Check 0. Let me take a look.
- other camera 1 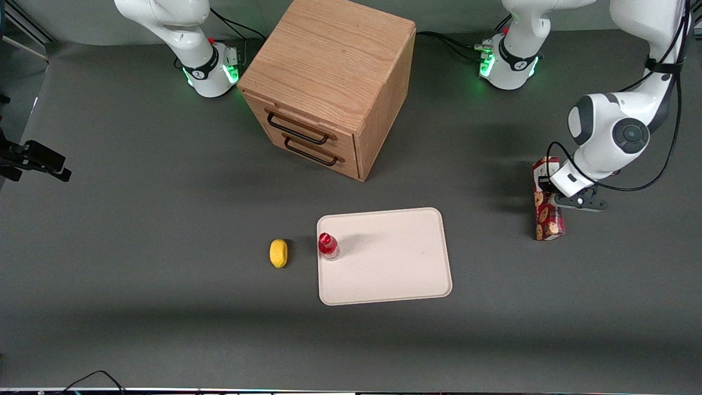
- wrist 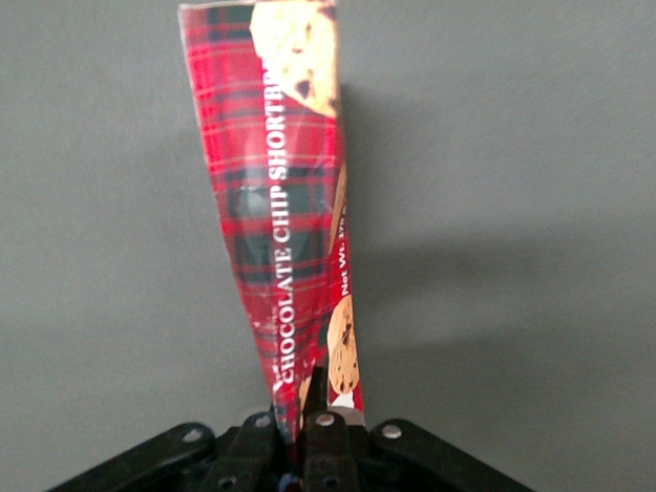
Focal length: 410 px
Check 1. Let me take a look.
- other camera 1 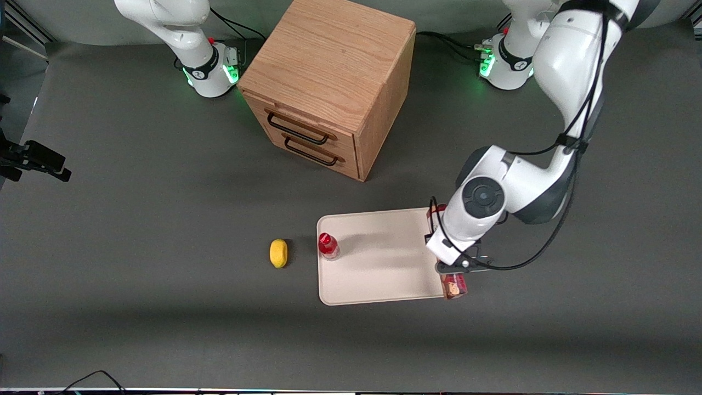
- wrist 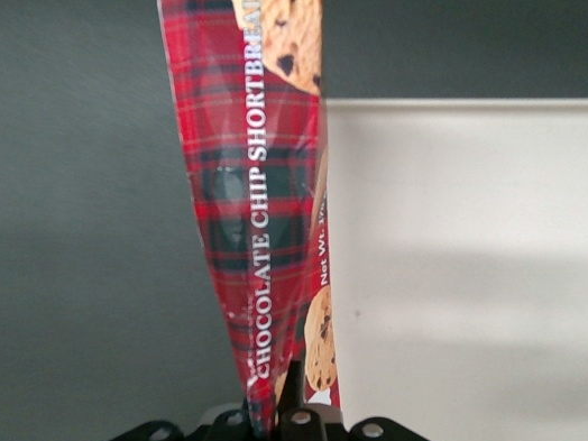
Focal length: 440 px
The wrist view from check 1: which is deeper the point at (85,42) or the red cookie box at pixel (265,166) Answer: The more distant is the point at (85,42).
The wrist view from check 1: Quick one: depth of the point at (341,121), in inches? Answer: It's about 10.3 inches away.
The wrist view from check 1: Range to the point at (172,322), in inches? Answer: 11.0 inches.
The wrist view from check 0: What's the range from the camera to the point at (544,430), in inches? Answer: Around 8.7 inches.
